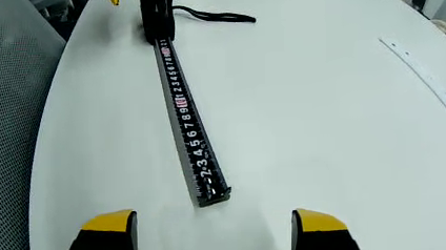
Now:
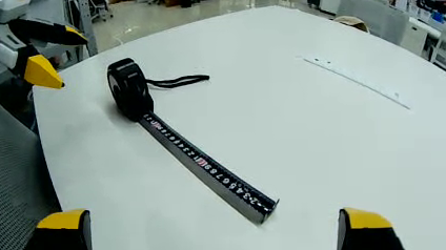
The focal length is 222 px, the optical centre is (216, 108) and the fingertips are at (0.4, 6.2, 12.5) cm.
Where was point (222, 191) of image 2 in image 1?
[180, 144]
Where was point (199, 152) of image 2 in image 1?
[186, 91]
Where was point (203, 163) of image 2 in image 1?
[182, 104]
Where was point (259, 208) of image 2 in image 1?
[206, 186]
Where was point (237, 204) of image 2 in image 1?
[185, 168]
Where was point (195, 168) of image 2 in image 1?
[170, 107]
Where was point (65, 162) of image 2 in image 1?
[71, 68]
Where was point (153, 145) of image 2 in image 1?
[152, 72]
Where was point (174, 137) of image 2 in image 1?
[174, 67]
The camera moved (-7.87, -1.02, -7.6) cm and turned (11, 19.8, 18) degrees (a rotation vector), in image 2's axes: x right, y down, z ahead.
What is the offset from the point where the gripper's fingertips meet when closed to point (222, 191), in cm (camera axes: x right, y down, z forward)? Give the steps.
Same point in image 1: (180, 144)
Lens distortion: small
Corrected for the turn = (180, 144) rotated by (-11, -19.8, -18) degrees = (113, 222)
Parallax in x = 113 - 222 = -109 px
Pixels from centre = 113 - 216 = -103 px
Depth = (focal length * move right - pixels from centre * move ahead) / parallax = (222 * (-7.87) - (-103) * (-7.6)) / (-109) = (-1747.14 - 782.8) / (-109) = -2529.94 / (-109) = 23.2 cm
Right of the camera ~ 0.6 cm
Down from the camera ~ 9.1 cm
From the fingertips = (right, down, depth) - fingertips = (0.6, 9.1, 23.2) - (0.4, 6.2, 12.5) = (0.2, 2.9, 10.7) cm
Between the fingers? no
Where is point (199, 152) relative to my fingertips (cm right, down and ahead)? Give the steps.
Same point in image 1: (186, 91)
Lens distortion: small
Corrected for the turn = (186, 91) rotated by (-11, -19.8, -18) degrees = (104, 159)
Parallax in x = 104 - 199 = -95 px
Pixels from centre = 104 - 216 = -112 px
Depth = (focal length * move right - pixels from centre * move ahead) / parallax = (222 * (-7.87) - (-112) * (-7.6)) / (-95) = (-1747.14 - 851.2) / (-95) = -2598.34 / (-95) = 27.4 cm
Right of the camera = (x - centre x) * depth / focal length = (199 - 216) * 27.4 / 222 = -2.1 cm
Down from the camera = (y - centre y) * depth / focal length = (152 - 108) * 27.4 / 222 = 5.4 cm
From the fingertips = (right, down, depth) - fingertips = (-2.1, 5.4, 27.4) - (0.4, 6.2, 12.5) = (-2.5, -0.8, 14.9) cm
Between the fingers? no
